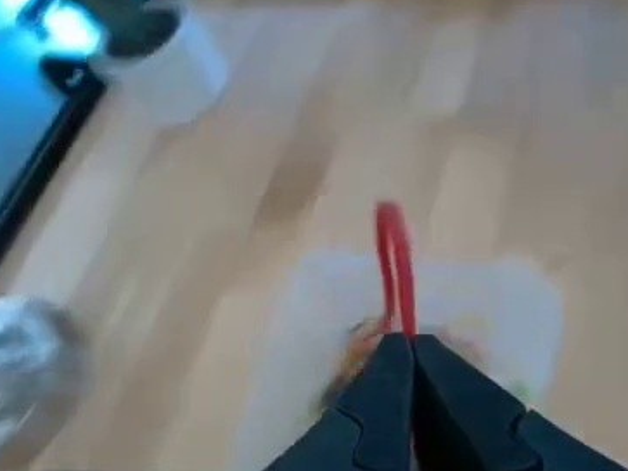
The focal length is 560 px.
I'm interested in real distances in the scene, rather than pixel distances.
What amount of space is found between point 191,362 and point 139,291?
86 millimetres

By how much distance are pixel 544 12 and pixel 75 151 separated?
458 millimetres

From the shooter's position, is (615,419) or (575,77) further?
(575,77)

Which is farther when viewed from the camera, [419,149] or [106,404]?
[419,149]

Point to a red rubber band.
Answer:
(391,276)

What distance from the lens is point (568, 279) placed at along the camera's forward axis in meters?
0.342

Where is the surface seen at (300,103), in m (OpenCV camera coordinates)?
(-0.012, -0.118, 0.509)

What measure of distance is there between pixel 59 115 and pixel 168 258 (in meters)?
0.253

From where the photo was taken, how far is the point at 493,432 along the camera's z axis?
66mm

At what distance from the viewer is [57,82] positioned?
2.112 ft

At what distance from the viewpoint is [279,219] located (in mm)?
444

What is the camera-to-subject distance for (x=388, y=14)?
21.12 inches

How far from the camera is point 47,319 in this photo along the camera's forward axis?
43.0cm

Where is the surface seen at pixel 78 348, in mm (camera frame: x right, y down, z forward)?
(-182, 88, 437)

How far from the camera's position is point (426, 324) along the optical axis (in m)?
0.357

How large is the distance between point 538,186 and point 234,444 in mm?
268

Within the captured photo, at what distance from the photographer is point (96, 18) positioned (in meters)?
0.479

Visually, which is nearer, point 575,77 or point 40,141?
point 575,77
